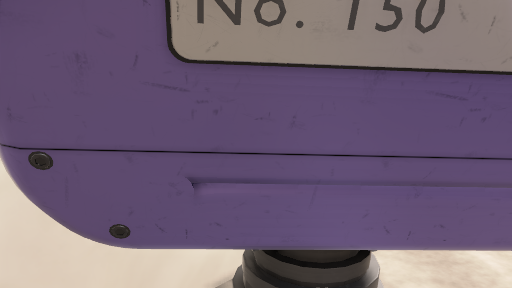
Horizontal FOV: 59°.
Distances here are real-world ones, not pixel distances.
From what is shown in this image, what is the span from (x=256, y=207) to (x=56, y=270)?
3.253 feet

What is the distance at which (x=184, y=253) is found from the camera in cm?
146.8

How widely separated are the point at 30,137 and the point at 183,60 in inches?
4.35

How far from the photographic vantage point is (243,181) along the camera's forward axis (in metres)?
0.313

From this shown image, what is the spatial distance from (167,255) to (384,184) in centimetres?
119.5

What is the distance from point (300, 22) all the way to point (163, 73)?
0.082 m

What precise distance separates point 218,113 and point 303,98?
0.052 metres

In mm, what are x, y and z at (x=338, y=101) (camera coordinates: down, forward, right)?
(-26, 275, 50)

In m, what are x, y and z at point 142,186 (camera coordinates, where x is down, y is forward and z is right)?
(0.029, 0.307, -0.077)

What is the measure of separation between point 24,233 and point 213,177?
0.926 meters

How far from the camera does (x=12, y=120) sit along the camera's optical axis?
27.2 cm

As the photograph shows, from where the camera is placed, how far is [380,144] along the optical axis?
0.296 meters

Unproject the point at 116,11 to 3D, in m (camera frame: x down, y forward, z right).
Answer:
(-0.069, 0.236, -0.073)

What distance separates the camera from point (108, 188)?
0.307 m

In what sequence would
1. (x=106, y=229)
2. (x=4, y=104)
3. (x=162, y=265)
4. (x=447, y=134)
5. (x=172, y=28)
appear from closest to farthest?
1. (x=172, y=28)
2. (x=4, y=104)
3. (x=447, y=134)
4. (x=106, y=229)
5. (x=162, y=265)

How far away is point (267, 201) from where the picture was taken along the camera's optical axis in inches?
12.65

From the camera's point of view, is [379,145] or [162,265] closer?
[379,145]

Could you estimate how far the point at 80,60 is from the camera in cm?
25.1

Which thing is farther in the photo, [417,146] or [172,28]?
[417,146]

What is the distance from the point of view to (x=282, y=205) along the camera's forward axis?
0.324 meters

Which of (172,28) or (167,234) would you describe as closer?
(172,28)

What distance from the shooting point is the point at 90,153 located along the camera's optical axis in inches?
11.37

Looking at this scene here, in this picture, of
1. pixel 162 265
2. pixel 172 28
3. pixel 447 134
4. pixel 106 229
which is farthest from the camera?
pixel 162 265
